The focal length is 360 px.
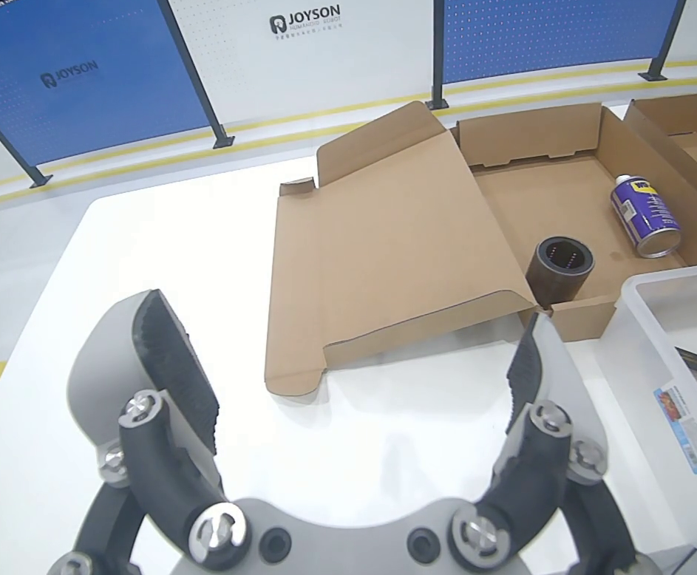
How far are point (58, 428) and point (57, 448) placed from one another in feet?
0.075

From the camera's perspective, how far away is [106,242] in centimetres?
55.7

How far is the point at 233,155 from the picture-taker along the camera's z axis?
7.481 feet

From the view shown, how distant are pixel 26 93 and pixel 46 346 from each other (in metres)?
2.741

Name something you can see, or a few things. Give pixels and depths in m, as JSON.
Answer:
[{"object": "box", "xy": [393, 244], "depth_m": 0.409}]

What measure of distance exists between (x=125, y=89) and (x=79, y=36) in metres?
0.345

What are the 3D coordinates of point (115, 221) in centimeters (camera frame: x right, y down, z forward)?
(-39.7, -11.3, 58.9)

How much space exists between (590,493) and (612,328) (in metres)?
0.281

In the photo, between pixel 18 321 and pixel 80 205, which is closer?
pixel 18 321

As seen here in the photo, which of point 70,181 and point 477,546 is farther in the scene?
point 70,181

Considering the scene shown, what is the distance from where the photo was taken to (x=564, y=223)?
440 millimetres

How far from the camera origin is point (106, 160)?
8.370ft

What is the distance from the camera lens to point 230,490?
30.4 centimetres

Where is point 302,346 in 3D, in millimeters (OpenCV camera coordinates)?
(-48, 63, 375)

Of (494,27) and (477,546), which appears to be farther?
(494,27)

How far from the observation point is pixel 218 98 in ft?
7.463

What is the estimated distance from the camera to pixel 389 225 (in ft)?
1.411

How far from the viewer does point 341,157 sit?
52.2 centimetres
